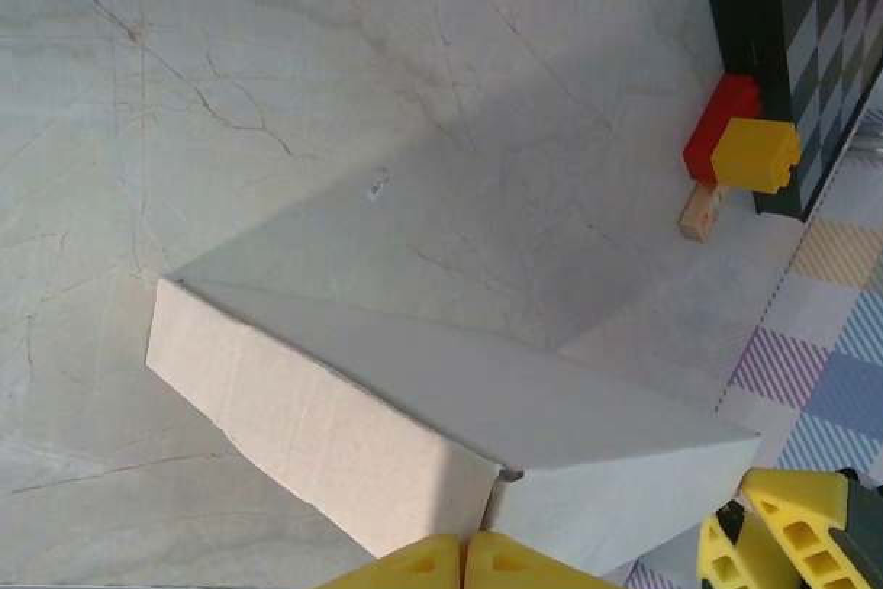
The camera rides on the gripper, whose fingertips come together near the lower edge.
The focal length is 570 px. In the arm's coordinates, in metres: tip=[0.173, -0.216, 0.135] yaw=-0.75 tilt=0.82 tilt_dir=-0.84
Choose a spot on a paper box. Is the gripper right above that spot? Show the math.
Paper box: pixel (435, 421)
Spot straight below the gripper: (349, 482)
Offset right in the image ≈ 0.012 m
Offset up in the image ≈ 0.013 m
Image right, in the arm's axes = (cos(yaw), sin(yaw)) = (cos(-0.75), sin(-0.75)) = (0.732, -0.682)
Image up, in the arm's axes = (-sin(yaw), cos(yaw)) = (0.682, 0.732)
Move = offset right * image right + offset up * image up = 0.012 * (0.732, -0.682) + 0.013 * (0.682, 0.732) = (0.018, 0.001) m
Goal = tip + move = (0.173, -0.216) + (0.018, 0.001) = (0.191, -0.215) m
Distance to move = sqrt(0.018^2 + 0.001^2) = 0.018 m
Lined up (within 0.02 m)? 0.018 < 0.02, so yes
